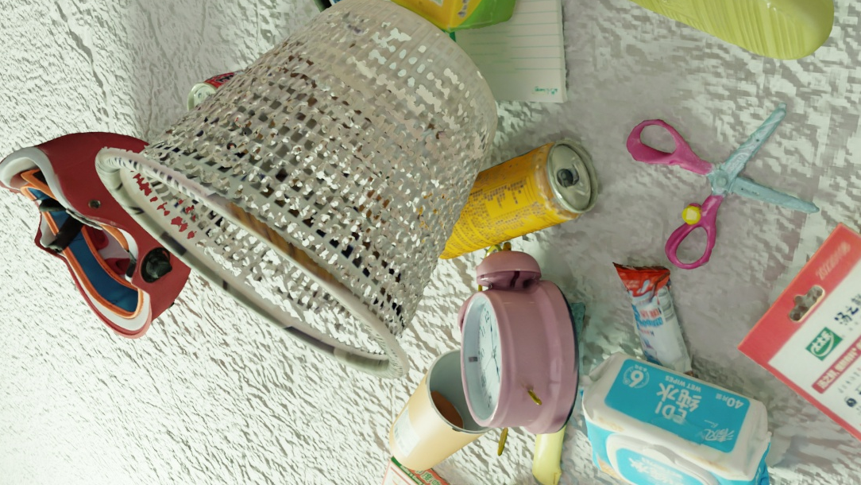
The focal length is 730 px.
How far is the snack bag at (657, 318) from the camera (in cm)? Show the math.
Endpoints: (644, 266), (681, 373)
Actual size ≈ 8.2 cm
Size in pixels = sqrt((681 - 644)^2 + (373 - 266)^2) = 113 px
Depth = focal length * actual size / size in pixels = 730 * 8.2 / 113 = 53.0 cm
